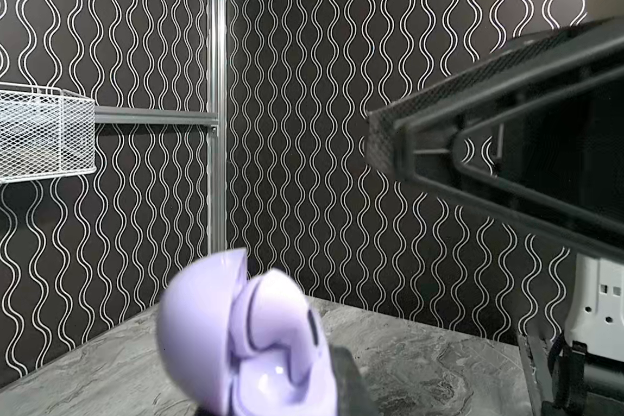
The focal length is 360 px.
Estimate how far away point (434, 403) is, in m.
0.534
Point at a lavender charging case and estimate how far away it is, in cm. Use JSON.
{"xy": [243, 347], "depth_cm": 7.5}
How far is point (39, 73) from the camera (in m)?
0.620
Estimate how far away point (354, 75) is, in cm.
82.8
